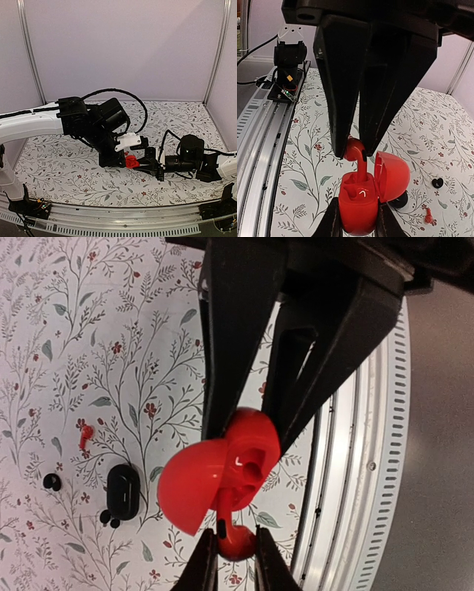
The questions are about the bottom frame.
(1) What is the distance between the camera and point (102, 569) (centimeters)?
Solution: Point (102, 569) sits 26.8cm from the camera.
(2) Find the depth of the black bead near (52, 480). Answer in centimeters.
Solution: Looking through the camera, the black bead near (52, 480) is about 26.4cm away.
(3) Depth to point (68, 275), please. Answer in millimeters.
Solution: From the lens, point (68, 275) is about 278mm away.
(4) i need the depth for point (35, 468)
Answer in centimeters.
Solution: Point (35, 468) is at a depth of 27.0cm.
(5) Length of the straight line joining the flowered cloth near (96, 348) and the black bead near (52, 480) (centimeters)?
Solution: The 3D distance between the flowered cloth near (96, 348) and the black bead near (52, 480) comes to 18.4cm.
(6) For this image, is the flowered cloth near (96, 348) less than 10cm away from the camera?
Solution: No
